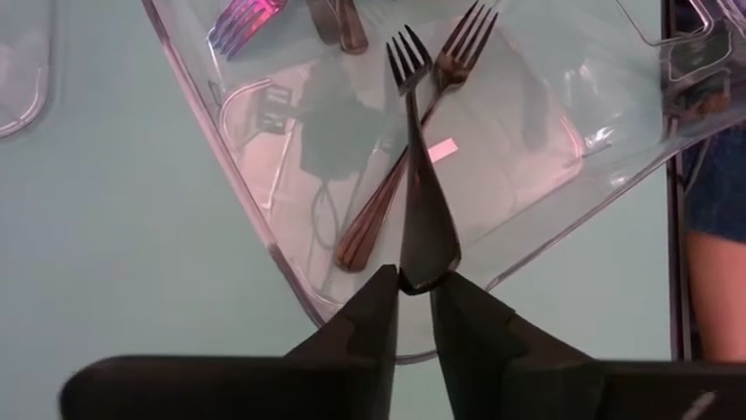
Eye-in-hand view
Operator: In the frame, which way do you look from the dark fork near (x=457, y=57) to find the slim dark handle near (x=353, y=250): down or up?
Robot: down
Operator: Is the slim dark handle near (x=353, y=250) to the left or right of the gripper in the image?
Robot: left
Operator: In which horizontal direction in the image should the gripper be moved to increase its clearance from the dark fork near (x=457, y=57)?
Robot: left
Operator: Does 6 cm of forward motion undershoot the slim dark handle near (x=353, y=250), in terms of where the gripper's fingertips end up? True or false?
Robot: true
